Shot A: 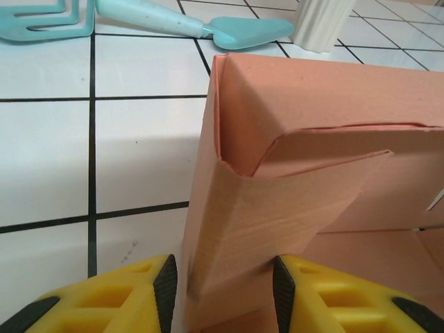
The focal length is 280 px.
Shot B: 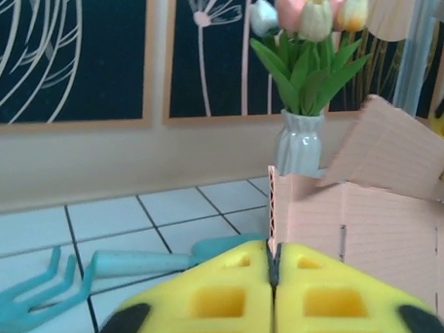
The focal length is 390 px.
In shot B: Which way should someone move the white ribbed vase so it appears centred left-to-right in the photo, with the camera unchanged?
left
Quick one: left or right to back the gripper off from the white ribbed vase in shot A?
left
